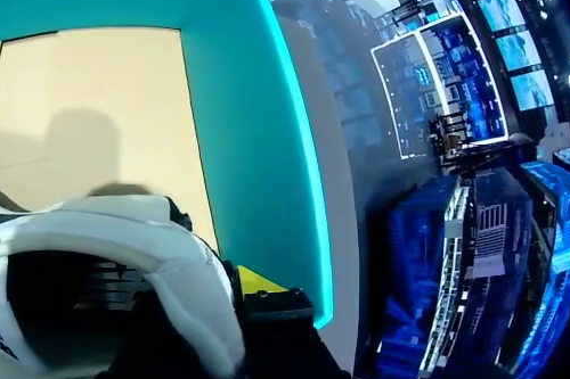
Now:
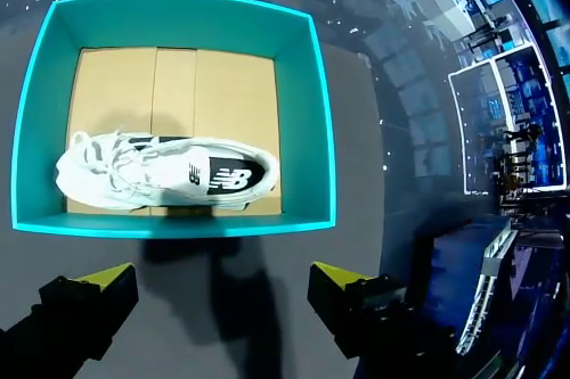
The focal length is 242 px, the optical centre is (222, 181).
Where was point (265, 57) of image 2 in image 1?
[165, 28]
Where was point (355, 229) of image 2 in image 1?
hidden
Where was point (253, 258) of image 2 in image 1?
hidden
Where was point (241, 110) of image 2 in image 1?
[131, 118]
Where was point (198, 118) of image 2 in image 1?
[61, 146]
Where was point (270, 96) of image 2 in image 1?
[179, 85]
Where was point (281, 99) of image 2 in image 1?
[197, 88]
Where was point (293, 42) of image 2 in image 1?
out of view
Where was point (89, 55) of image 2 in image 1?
out of view
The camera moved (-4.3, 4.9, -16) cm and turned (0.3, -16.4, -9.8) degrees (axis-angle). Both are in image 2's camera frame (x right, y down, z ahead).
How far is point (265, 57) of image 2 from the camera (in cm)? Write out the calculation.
Same point in image 1: (165, 28)
Lens distortion: too large to triangulate
Estimated depth ≈ 40.2 cm
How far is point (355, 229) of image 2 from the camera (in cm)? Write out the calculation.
Same point in image 1: hidden, so can't triangulate
Estimated depth ≈ 43.5 cm
